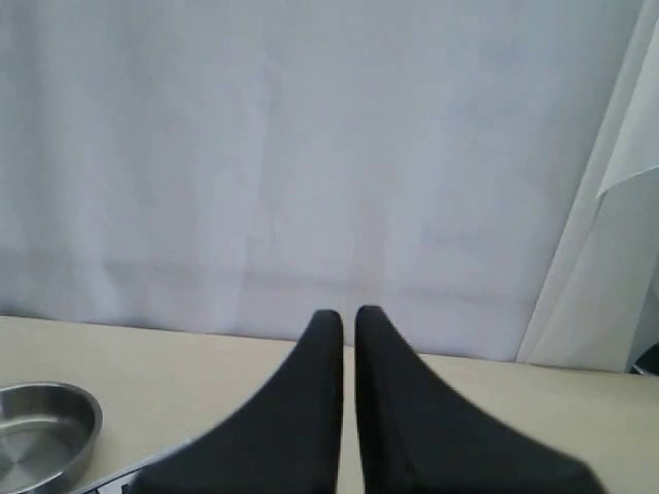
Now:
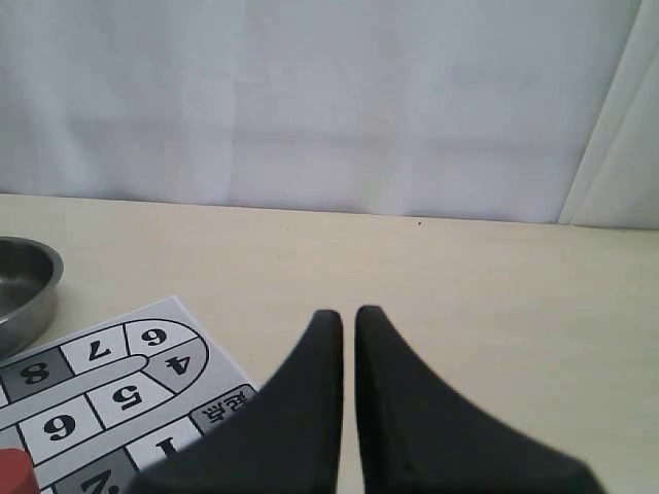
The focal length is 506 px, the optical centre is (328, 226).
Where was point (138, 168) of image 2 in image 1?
[160, 302]
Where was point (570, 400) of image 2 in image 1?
out of view
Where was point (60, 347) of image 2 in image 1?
[97, 489]
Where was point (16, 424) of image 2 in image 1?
out of view
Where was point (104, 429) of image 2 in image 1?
out of view
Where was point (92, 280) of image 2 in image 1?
[121, 418]
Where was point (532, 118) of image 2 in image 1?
[491, 277]
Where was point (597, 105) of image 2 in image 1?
[543, 270]
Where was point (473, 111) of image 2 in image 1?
[441, 269]
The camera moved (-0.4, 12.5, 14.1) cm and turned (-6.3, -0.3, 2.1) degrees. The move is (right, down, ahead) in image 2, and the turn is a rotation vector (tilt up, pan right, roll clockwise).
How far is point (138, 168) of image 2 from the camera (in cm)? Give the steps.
In image 1: (160, 302)
Lens distortion: small
With the camera's turn undone = (160, 302) rotated by (6.3, 0.3, -2.1) degrees = (167, 252)
Parallax in y = 252 - 168 = 84 px
Pixels from centre = 252 - 226 = 26 px
Depth = (focal length * move down - pixels from centre * move ahead) / parallax = (506 * 12.5 - 26 * 14.1) / 84 = (6325 - 366.6) / 84 = 5958.4 / 84 = 70.9 cm
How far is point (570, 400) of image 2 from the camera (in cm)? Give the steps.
In image 1: out of view, so can't triangulate
Depth by eye ~ 41.4 cm
